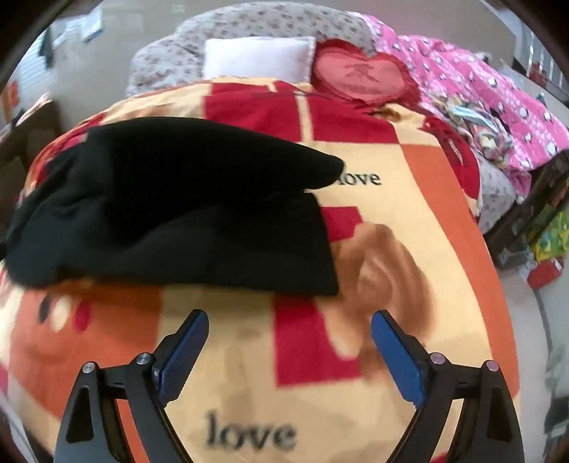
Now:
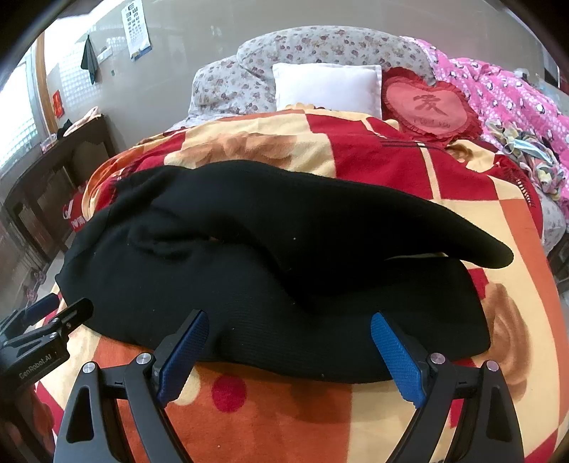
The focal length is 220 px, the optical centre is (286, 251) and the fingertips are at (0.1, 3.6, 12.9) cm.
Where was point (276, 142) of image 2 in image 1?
[158, 110]
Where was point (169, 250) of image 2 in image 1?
[68, 209]
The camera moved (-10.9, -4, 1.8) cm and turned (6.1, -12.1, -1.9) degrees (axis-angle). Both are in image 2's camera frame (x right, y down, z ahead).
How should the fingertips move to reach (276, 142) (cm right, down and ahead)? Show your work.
Match in image 1: (158, 110)
Lens distortion: too large to triangulate
Estimated depth ≈ 26.5 cm
Right of the camera ≈ -1.3 cm
Down from the camera ≈ -14.4 cm
Offset = (right, down, depth) - fingertips = (-1.3, -14.4, 26.5) - (0.1, 3.6, 12.9) = (-1.4, -18.0, 13.6) cm
Between the fingers? no
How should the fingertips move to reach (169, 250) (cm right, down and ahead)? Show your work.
Match in image 1: (68, 209)
Lens distortion: too large to triangulate
Estimated depth ≈ 21.3 cm
Right of the camera ≈ -12.7 cm
Down from the camera ≈ -0.1 cm
Offset = (right, down, depth) - fingertips = (-12.7, -0.1, 21.3) - (0.1, 3.6, 12.9) = (-12.8, -3.7, 8.4) cm
Between the fingers? no
